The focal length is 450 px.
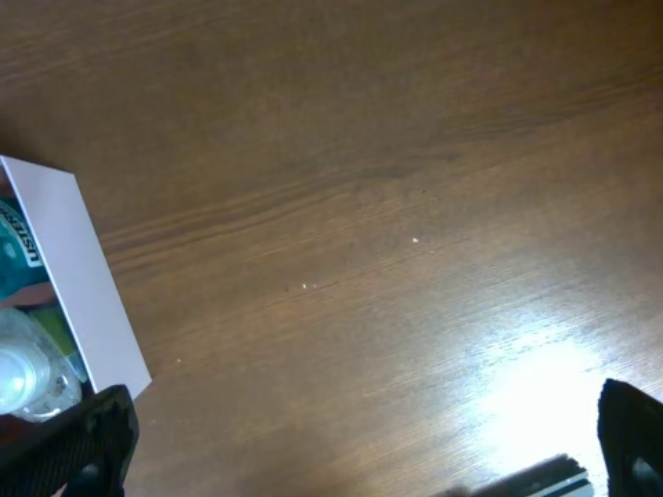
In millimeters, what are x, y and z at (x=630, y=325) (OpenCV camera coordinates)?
(296, 76, 428)

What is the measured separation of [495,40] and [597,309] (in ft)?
0.908

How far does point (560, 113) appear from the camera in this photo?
0.417 metres

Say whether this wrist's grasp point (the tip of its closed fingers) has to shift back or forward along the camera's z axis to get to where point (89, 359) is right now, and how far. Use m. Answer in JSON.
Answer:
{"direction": "forward", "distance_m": 0.213}

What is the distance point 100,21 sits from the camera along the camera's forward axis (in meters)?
0.385

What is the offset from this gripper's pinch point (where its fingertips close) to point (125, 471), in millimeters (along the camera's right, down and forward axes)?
(-43, 7, -9)

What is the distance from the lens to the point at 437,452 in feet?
1.373

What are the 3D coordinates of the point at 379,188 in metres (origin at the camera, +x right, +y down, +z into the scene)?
(0.044, -0.054, 0.406)

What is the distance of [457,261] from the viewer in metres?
0.414

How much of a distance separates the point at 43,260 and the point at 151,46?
204 millimetres

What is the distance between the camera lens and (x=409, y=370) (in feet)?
1.358

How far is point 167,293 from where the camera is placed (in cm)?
39.5

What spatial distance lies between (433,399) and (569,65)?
34.4 centimetres

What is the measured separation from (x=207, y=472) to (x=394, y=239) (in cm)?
26.8

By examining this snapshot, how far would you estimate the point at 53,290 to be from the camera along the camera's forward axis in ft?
1.061

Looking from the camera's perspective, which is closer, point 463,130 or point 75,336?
point 75,336

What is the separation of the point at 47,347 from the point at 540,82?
0.455 m

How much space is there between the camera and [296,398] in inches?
16.02

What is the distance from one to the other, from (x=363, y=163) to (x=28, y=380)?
0.291m

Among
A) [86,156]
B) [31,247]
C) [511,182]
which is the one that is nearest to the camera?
[31,247]

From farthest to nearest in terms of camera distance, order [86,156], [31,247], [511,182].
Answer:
[511,182] > [86,156] > [31,247]

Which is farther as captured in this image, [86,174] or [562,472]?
[562,472]

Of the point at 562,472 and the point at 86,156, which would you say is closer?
the point at 86,156

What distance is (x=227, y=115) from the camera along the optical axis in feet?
1.292

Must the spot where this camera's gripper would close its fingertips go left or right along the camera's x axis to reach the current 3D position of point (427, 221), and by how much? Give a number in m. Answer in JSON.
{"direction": "right", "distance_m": 0.085}

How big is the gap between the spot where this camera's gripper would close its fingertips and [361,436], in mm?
348

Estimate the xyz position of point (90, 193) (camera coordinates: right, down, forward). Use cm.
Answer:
(-20.4, -4.6, 38.8)
